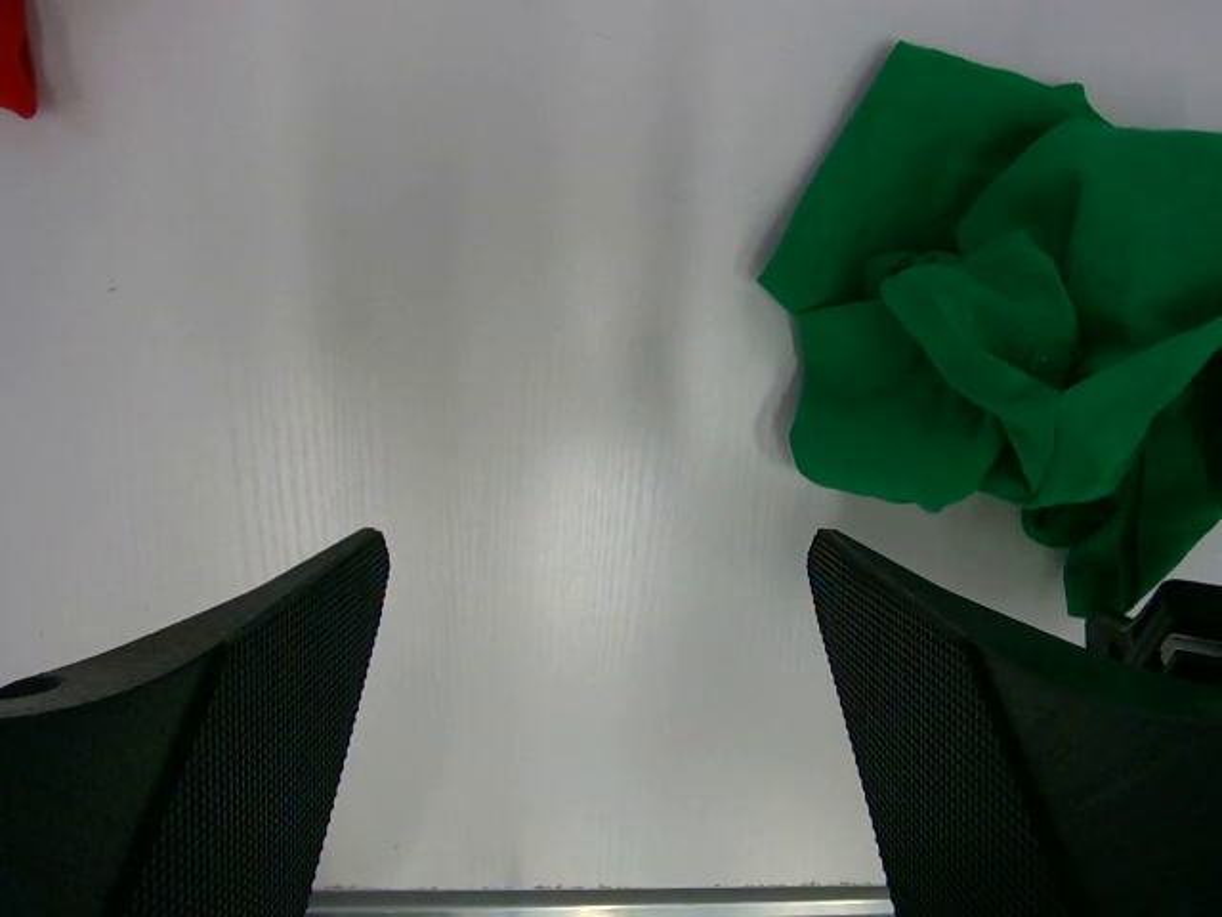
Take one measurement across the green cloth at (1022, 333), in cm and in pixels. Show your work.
Actual size ≈ 14.5 cm
Edge pixels: (932, 509), (1128, 128)
Size in pixels = sqrt((1128 - 932)^2 + (509 - 128)^2) = 428 px
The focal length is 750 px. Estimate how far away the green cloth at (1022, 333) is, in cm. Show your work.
Distance from the camera = focal length * actual size / size in pixels = 750 * 14.5 / 428 = 25.4 cm
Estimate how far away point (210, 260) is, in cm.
31.1
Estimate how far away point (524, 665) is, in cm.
35.6
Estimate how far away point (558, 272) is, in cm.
32.2
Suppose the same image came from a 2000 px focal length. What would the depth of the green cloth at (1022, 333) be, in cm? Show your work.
Distance from the camera = focal length * actual size / size in pixels = 2000 * 14.5 / 428 = 67.8 cm
